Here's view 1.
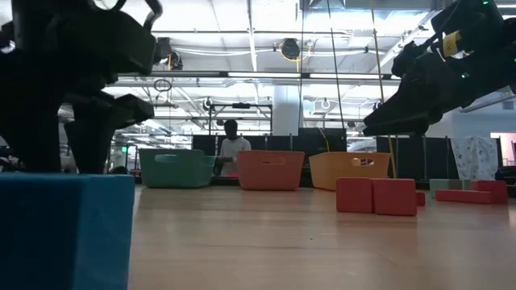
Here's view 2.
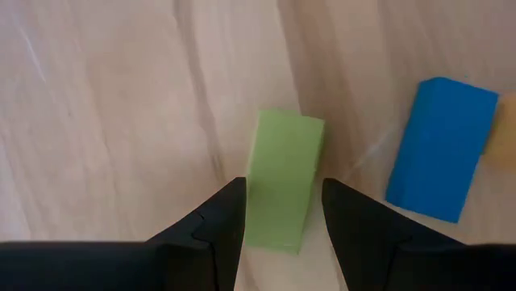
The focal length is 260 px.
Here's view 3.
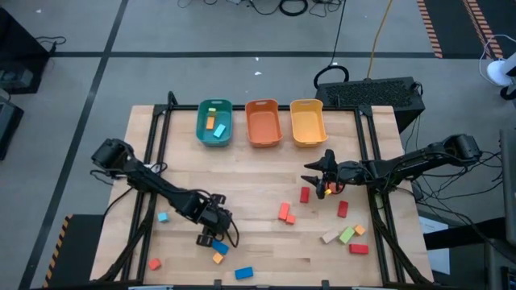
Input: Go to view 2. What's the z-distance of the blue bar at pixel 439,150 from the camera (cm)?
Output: 11.3
